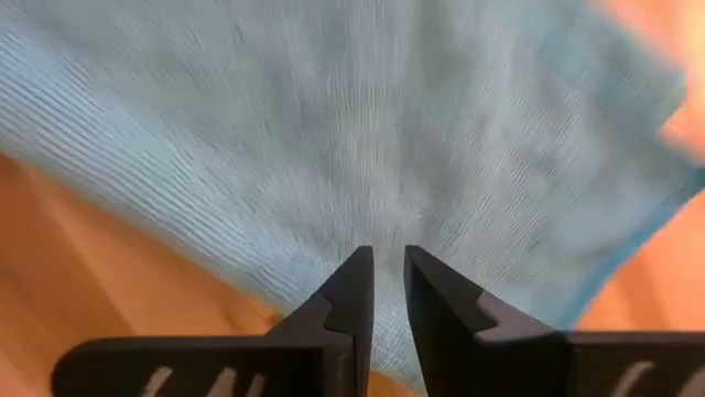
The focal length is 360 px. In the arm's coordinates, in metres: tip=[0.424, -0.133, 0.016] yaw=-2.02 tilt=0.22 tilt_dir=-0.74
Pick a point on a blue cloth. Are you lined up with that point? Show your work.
Blue cloth: pixel (353, 132)
Spot straight below the gripper: (380, 240)
Gap right in the picture ≈ -0.010 m
Gap up in the picture ≈ 0.040 m
Picture right, in the arm's axes = (cos(yaw), sin(yaw)) = (cos(-2.02), sin(-2.02)) = (-0.434, -0.901)
Picture up, in the arm's axes = (-sin(yaw), cos(yaw)) = (0.901, -0.434)
Move = gap right · picture right + gap up · picture up = -0.010 · (-0.434, -0.901) + 0.040 · (0.901, -0.434) = (0.040, -0.008) m
Target = tip + move = (0.424, -0.133) + (0.040, -0.008) = (0.464, -0.141) m
Distance to move = √(0.040² + (-0.008)²) = 0.041 m
Lined up (within 0.02 m)? 0.041 ≥ 0.02, so no
